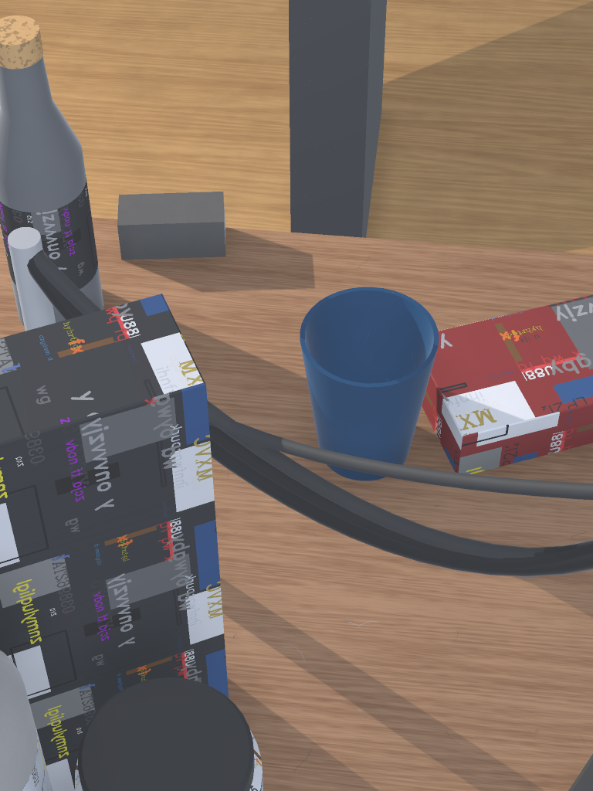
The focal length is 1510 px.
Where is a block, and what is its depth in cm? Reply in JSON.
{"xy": [171, 225], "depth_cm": 107.5}
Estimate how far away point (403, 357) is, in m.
0.951
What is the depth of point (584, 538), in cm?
93.0
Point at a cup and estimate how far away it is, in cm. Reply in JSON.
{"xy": [367, 354], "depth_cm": 96.2}
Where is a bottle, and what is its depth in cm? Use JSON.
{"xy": [42, 164], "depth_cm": 93.8}
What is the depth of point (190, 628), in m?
0.746
